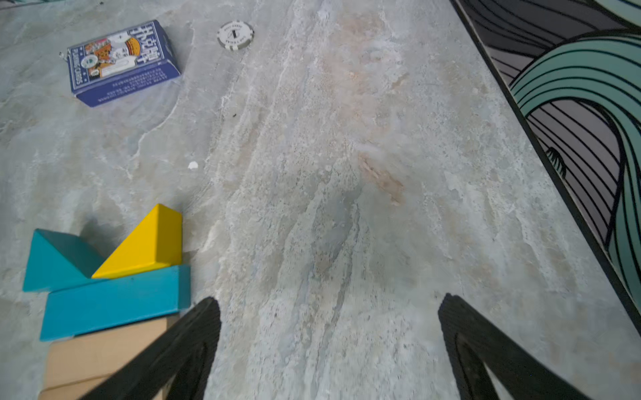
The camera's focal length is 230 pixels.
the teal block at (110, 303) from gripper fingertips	0.161 meters
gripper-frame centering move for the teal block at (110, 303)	0.149 meters left, then 0.042 meters down
